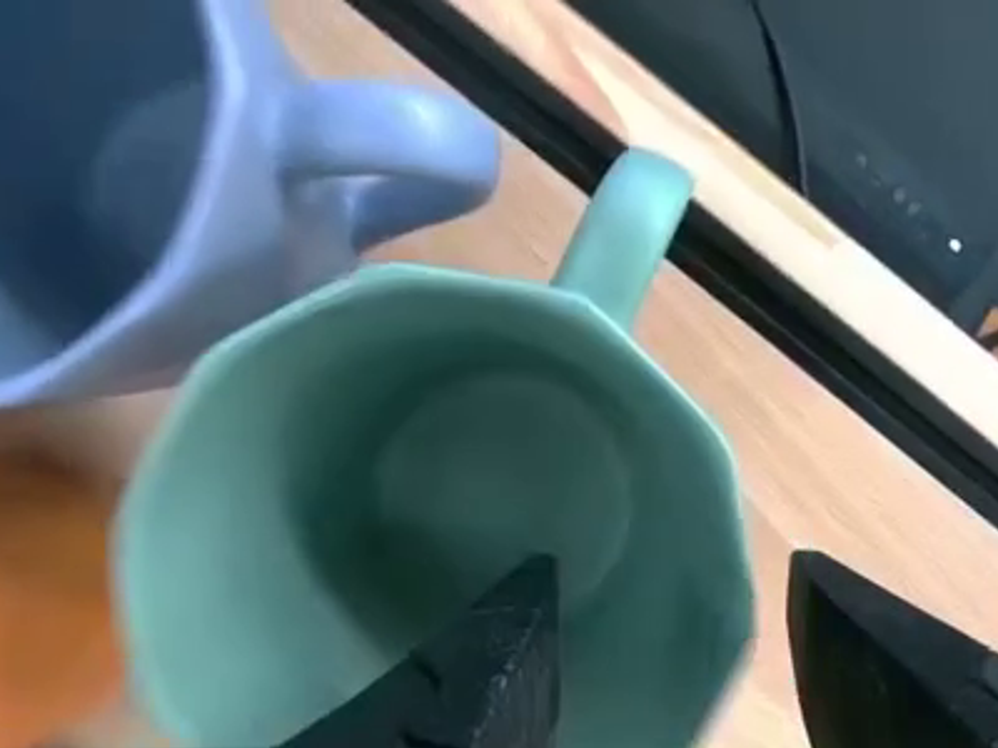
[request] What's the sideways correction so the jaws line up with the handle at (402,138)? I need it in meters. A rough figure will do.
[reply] 0.04 m left
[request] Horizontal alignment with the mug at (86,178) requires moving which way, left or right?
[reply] left
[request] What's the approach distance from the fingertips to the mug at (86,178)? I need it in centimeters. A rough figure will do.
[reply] approximately 10 cm
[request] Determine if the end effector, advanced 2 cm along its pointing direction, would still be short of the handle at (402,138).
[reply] yes
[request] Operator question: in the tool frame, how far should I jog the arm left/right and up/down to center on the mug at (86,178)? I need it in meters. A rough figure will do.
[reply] 0.13 m left and 0.05 m up
